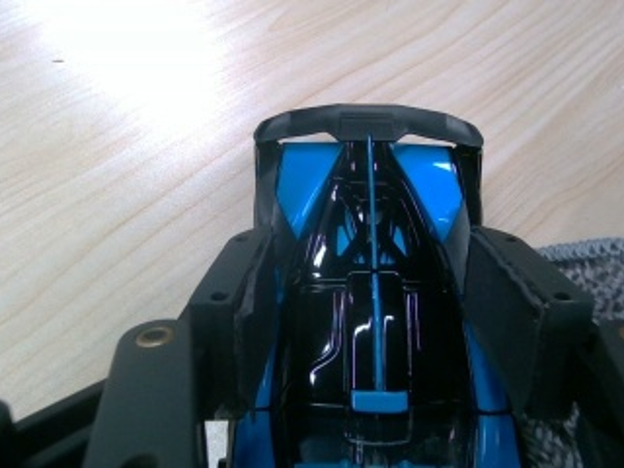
depth of point (170, 348) 6.5 centimetres
Need depth of point (77, 301) from the camera. 13.5 centimetres
Tell me which of point (601, 117) and point (584, 18) is more distant from the lens. point (584, 18)
